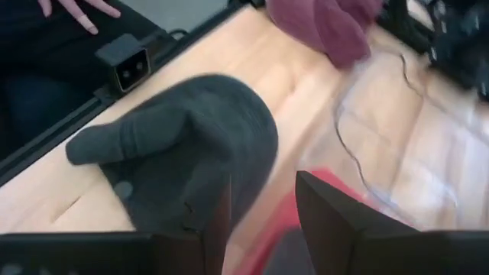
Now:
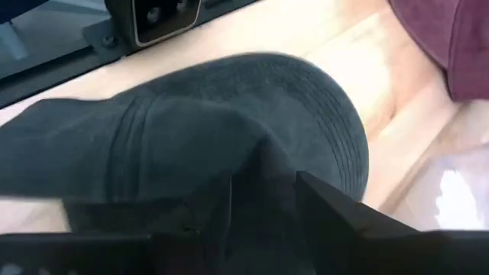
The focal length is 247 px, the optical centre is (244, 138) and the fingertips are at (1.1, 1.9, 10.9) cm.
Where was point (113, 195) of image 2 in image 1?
[126, 155]
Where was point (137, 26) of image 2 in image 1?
[120, 82]
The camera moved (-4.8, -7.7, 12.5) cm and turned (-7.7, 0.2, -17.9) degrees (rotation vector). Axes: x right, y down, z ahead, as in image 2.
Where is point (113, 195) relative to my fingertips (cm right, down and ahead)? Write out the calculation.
In image 1: (126, 155)
Lens distortion: small
Without the rotation = (126, 155) rotated by (7.7, -0.2, 17.9) degrees = (129, 85)
Disparity in y = 85 - 195 = -110 px
Pixels from centre = 85 - 138 = -53 px
Depth = (focal length · move down - pixels from centre · move ahead) / disparity = (247 · (-7.7) - (-53) · 12.5) / (-110) = (-1901.9 - (-662.5)) / (-110) = -1239.4 / (-110) = 11.3 cm
Right of the camera = (x - centre x) · depth / focal length = (113 - 244) · 11.3 / 247 = -6.0 cm
Down from the camera = (y - centre y) · depth / focal length = (195 - 138) · 11.3 / 247 = 2.6 cm
Offset = (right, down, depth) - fingertips = (-6.0, 2.6, 11.3) - (1.1, 1.9, 10.9) = (-7.1, 0.7, 0.4) cm
Is that point where the fingertips would close? no
